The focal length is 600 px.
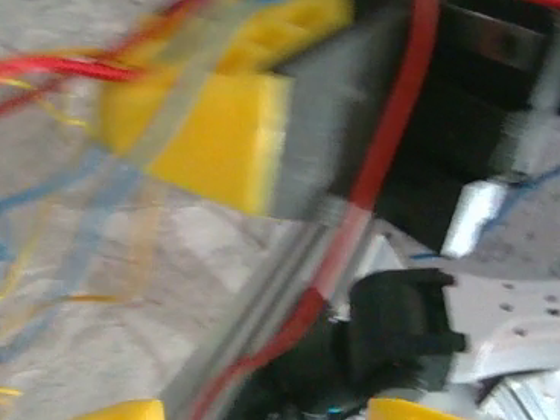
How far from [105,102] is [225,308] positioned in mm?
360

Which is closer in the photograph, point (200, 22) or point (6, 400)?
point (200, 22)

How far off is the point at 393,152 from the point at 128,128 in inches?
2.97

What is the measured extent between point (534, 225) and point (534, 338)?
0.315 m

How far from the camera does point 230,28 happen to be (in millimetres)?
137

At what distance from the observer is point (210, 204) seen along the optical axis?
1.684ft

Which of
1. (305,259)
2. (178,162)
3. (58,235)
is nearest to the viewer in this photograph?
(178,162)

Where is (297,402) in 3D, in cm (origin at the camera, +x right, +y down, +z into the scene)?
(1.3, 14.5, 45.0)

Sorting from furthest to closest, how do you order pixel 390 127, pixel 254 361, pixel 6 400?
pixel 254 361
pixel 6 400
pixel 390 127

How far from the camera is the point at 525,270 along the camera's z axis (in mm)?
696

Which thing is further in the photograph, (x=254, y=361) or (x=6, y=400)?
(x=254, y=361)

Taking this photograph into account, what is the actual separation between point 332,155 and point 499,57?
0.048m

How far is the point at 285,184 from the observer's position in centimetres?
13.9

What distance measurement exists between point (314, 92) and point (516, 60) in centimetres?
5.3

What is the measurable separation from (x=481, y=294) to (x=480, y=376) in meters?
0.054

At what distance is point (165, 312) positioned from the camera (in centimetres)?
42.1

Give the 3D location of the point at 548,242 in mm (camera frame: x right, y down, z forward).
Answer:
(298, 36, 673)

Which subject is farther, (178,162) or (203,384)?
(203,384)

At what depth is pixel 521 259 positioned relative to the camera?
2.275ft

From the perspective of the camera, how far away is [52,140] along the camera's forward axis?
16.10 inches

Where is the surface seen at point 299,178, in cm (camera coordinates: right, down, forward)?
(0.4, -0.7, 14.1)

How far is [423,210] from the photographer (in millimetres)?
165

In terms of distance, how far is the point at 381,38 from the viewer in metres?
0.137
